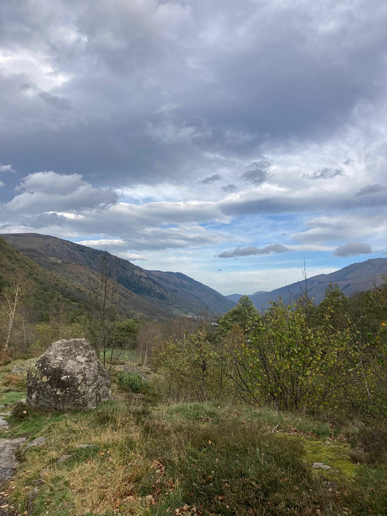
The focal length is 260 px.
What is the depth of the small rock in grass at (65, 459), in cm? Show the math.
Opposite edges: (56, 460), (72, 455)
Physical size ≈ 36.9 cm
Size in the image = √((72 - 56)² + (460 - 455)²) = 17 px
Depth = focal length × physical size / size in the image = 260 × 36.9 / 17 = 564.4 cm
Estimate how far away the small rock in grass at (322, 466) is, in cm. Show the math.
Opposite edges: (312, 464), (331, 466)
Physical size ≈ 33.3 cm
Size in the image = √((331 - 312)² + (466 - 464)²) = 19 px
Depth = focal length × physical size / size in the image = 260 × 33.3 / 19 = 455.7 cm
